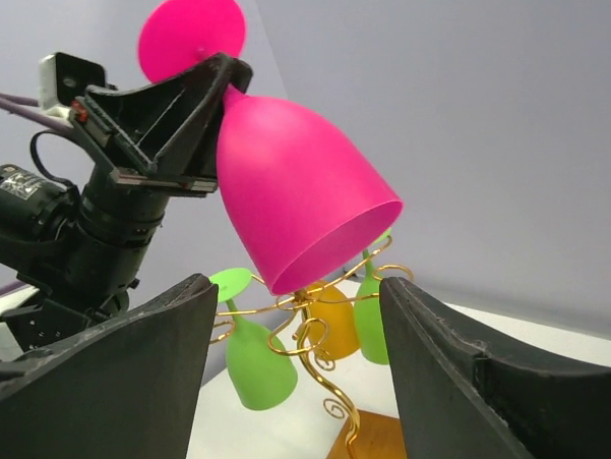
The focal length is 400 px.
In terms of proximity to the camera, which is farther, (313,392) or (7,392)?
(313,392)

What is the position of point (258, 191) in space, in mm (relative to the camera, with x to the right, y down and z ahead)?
(-21, -17, 183)

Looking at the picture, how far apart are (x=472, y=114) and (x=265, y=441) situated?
2.131ft

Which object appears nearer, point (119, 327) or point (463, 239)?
point (119, 327)

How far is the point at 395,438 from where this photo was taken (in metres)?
0.579

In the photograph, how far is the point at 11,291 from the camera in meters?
0.344

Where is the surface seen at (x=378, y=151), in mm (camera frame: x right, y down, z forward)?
(157, -168, 857)

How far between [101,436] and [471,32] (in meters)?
0.699

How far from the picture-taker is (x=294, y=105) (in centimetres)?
21.1

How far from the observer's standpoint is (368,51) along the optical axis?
753 mm

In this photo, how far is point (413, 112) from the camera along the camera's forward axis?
749 mm

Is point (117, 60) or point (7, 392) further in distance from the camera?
point (117, 60)

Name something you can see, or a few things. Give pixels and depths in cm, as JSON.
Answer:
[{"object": "bowl", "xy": [296, 205], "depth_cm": 17.2}]

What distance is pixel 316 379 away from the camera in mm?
499

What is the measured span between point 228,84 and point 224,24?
4.2cm

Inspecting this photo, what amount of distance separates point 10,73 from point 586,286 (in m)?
1.012

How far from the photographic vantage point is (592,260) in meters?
0.645

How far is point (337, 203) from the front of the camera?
6.68 inches
